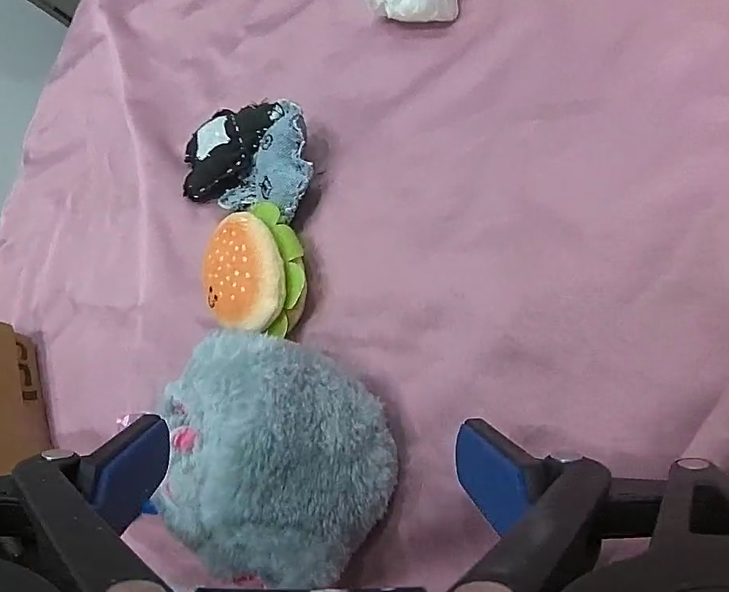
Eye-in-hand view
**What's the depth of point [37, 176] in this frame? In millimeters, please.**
456

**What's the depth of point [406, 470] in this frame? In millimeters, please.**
204

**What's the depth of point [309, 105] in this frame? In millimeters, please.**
292

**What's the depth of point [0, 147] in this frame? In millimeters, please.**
1283

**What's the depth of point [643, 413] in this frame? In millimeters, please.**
166

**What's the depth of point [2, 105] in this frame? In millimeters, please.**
1277

